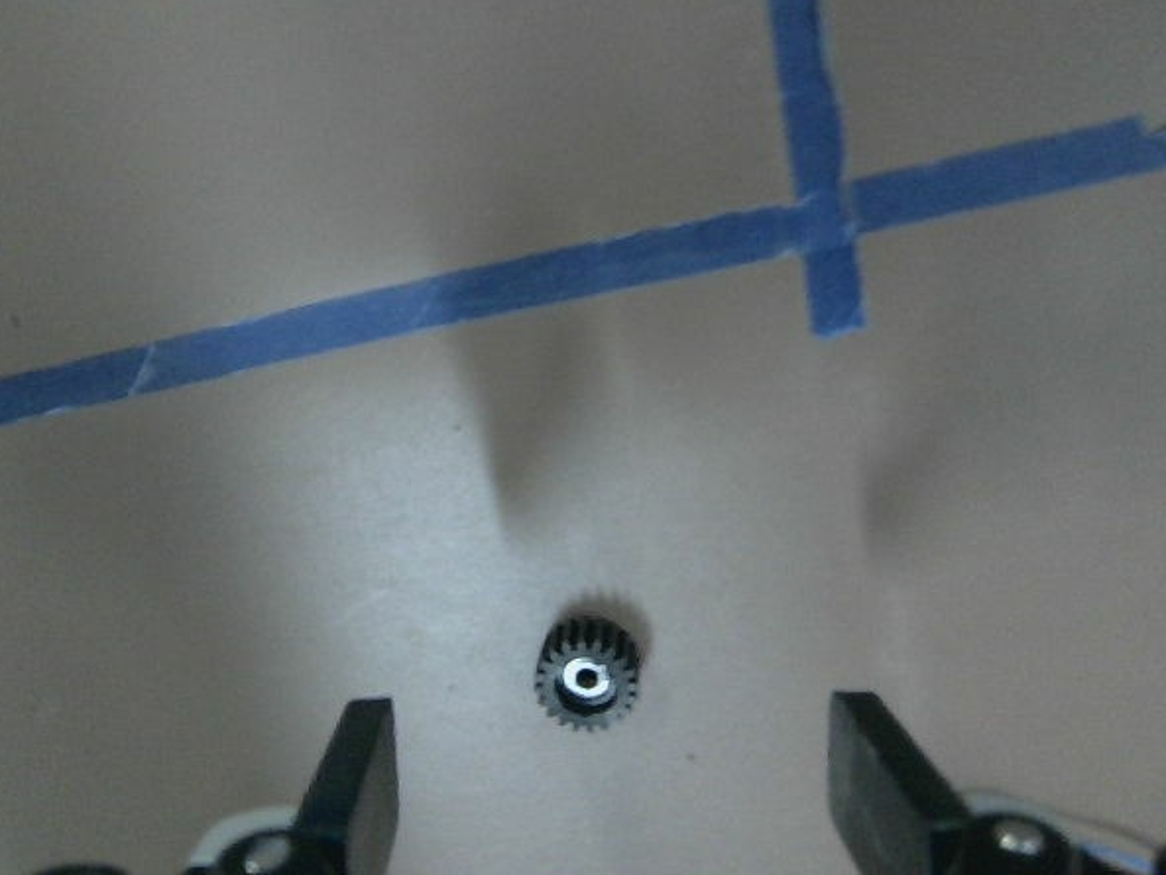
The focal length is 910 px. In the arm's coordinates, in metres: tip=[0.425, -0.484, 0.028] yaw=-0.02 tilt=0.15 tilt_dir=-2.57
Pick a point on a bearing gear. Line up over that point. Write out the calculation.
Bearing gear: at (588, 679)
Going straight down, the gripper lands at: (615, 653)
Error right in the image ≈ -0.006 m
Error up in the image ≈ -0.007 m
Image right, in the arm's axes = (cos(yaw), sin(yaw)) = (cos(-0.02), sin(-0.02)) = (1.000, -0.020)
Image up, in the arm's axes = (-sin(yaw), cos(yaw)) = (0.020, 1.000)
Move = error right × image right + error up × image up = -0.006 × (1.000, -0.020) + (-0.007) × (0.020, 1.000) = (-0.006, -0.007) m
Target = tip + move = (0.425, -0.484) + (-0.006, -0.007) = (0.419, -0.491) m
Length of the move = √((-0.006)² + (-0.007)²) = 0.009 m
Lined up before moving (within 0.02 m)? 0.009 < 0.02, so yes
